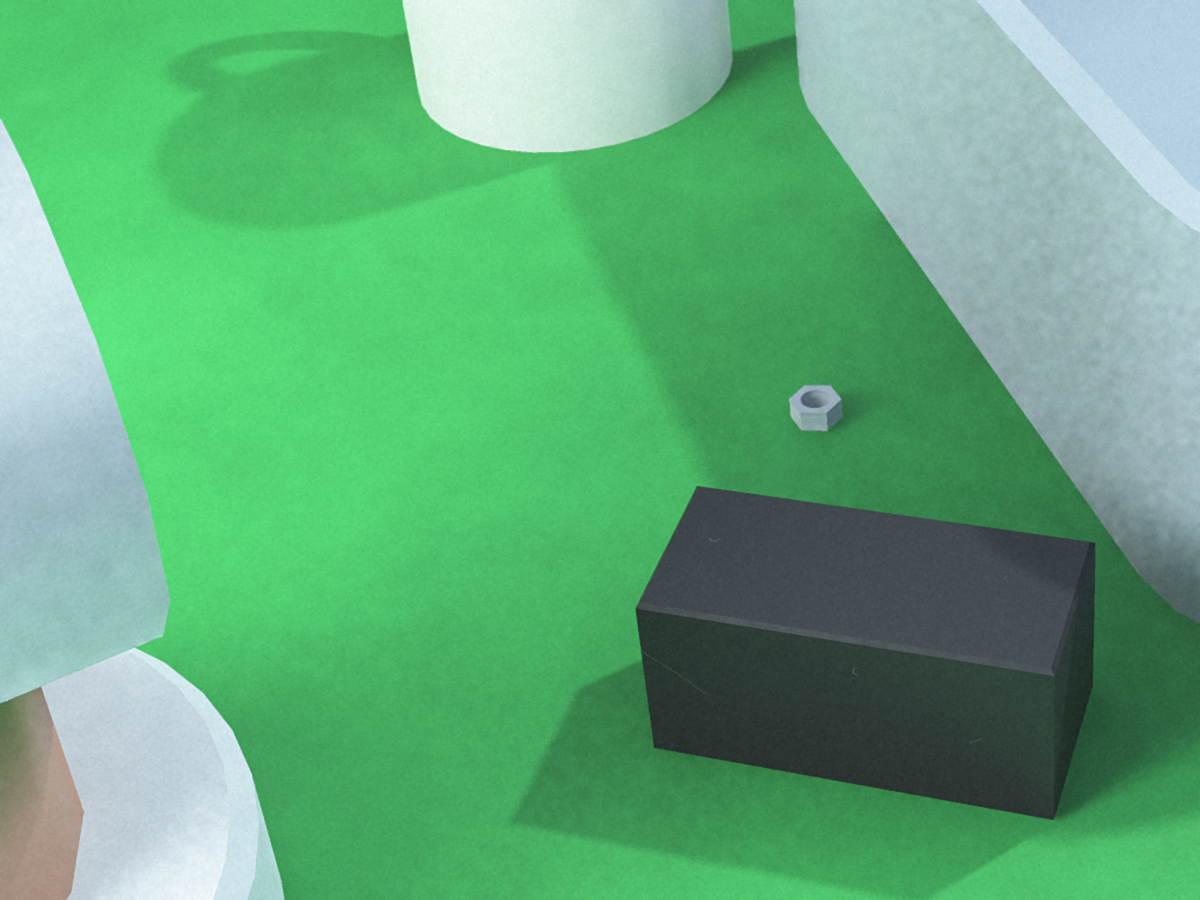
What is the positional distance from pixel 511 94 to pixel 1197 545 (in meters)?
0.24

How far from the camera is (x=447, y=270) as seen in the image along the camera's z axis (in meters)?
0.59

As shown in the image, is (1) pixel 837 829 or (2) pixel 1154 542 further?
(2) pixel 1154 542

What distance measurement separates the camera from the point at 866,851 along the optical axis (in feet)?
1.41

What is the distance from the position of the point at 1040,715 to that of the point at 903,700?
2.4 cm

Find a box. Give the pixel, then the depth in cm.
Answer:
(871,648), 41.9 cm

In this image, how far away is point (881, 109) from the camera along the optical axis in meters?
0.57

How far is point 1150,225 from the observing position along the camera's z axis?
1.405ft

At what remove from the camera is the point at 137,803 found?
409mm

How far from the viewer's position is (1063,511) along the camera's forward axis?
19.49 inches

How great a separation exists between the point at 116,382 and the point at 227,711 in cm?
12.0

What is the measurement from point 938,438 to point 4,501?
0.815ft

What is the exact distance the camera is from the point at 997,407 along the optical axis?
0.52 metres

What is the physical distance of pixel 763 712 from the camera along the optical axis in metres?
0.44

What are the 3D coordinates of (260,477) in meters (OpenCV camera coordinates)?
(-0.074, 0.006, 0.533)

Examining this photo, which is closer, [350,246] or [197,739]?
[197,739]

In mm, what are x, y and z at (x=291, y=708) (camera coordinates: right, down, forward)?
(-59, 50, 474)
